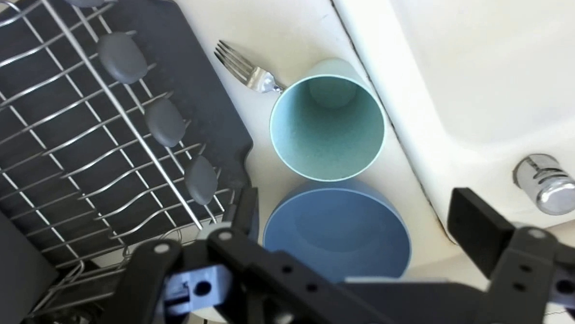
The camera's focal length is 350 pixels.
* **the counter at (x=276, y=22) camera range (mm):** 362
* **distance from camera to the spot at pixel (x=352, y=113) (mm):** 358
